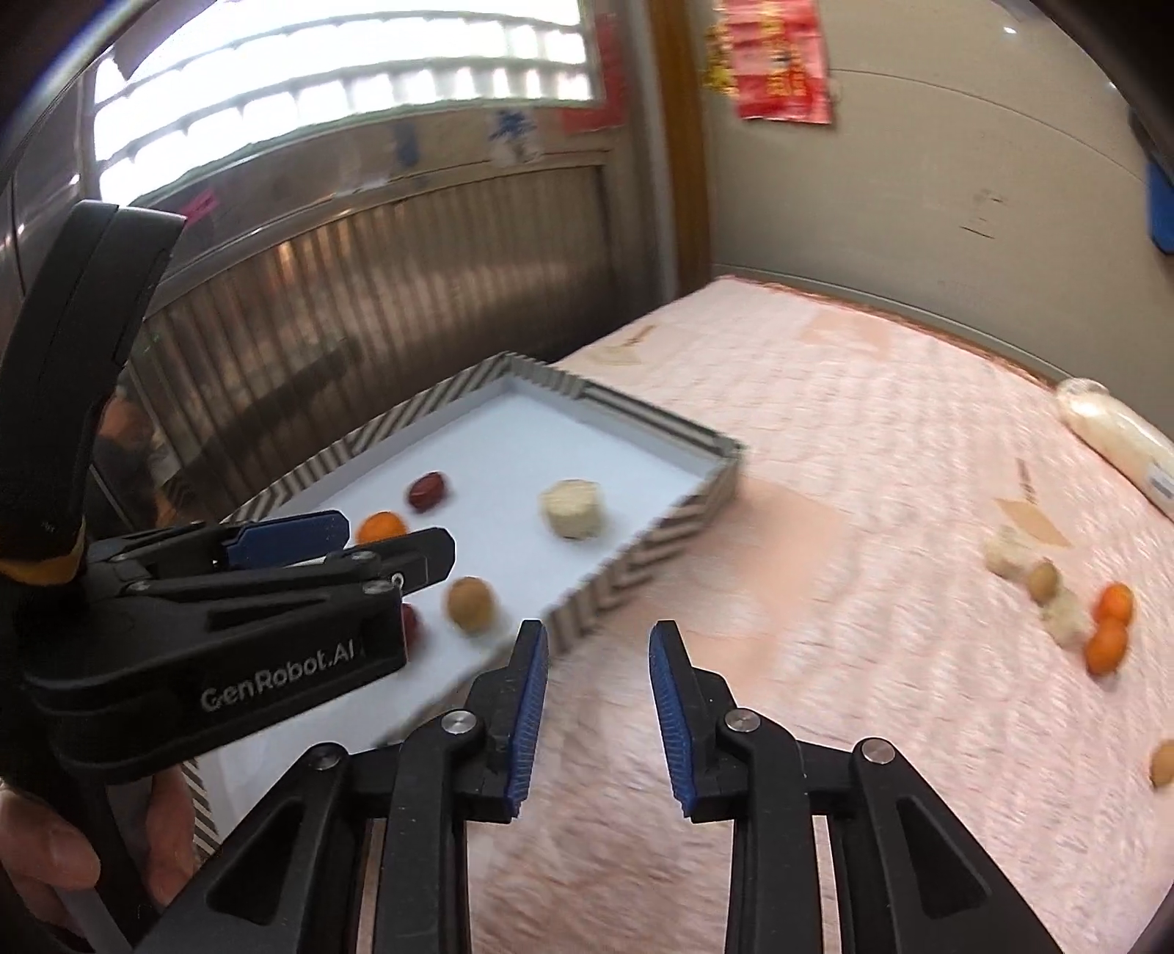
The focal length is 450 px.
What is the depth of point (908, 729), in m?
0.14
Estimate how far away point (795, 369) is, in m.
0.36
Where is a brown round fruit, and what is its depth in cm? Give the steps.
Position in the image: (469, 603)
Opposite edges: (461, 578), (479, 631)
Size in the image = sqrt((479 - 461)**2 + (631 - 578)**2) = 56 px
Real size ~ 2.5 cm
Distance from the camera = focal length * real size / size in the image = 450 * 2.5 / 56 = 20.1 cm
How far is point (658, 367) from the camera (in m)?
0.38
